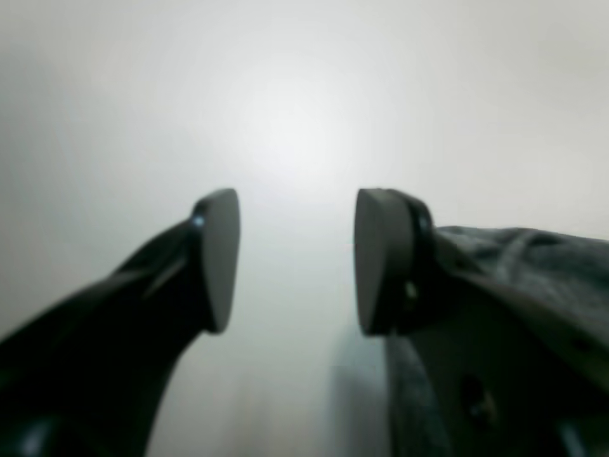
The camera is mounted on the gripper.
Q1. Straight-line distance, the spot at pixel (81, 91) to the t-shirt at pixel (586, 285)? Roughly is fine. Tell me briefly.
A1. Approximately 14 inches.

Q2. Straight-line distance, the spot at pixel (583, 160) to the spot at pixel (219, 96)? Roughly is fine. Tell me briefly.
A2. Approximately 10 inches.

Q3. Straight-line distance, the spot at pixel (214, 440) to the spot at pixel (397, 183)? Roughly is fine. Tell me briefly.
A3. Approximately 7 inches.

